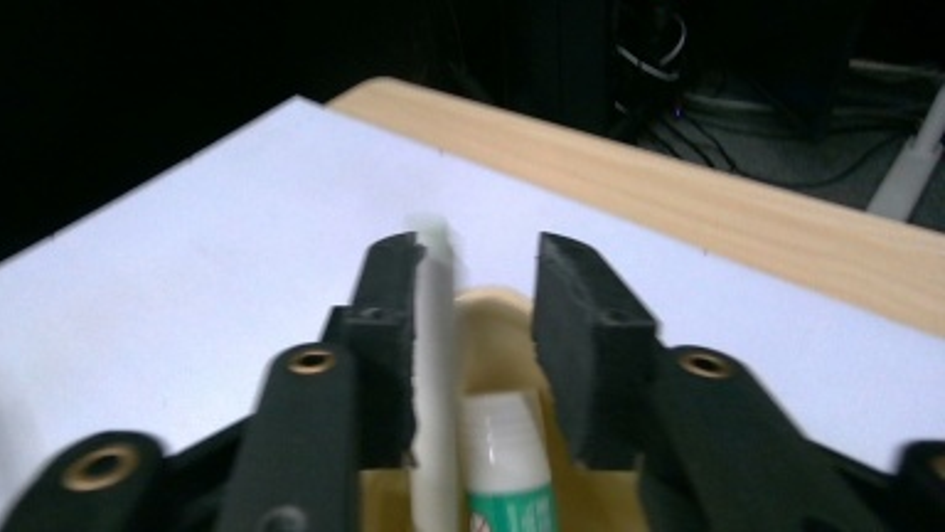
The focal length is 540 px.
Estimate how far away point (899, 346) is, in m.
0.217
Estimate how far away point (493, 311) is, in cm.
14.5
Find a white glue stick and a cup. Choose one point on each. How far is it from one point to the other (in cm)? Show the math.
White glue stick: pixel (505, 459), depth ≈ 14.6 cm
Cup: pixel (503, 311), depth ≈ 14.4 cm
Difference in the image plane ≈ 4.1 cm
Depth difference = 14.6 − 14.4 = 0.2 cm
Straight-line distance = √(difference in the image plane² + depth difference²) = √(4.1² + 0.2²) = 4.1 cm
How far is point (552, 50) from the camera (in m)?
1.286
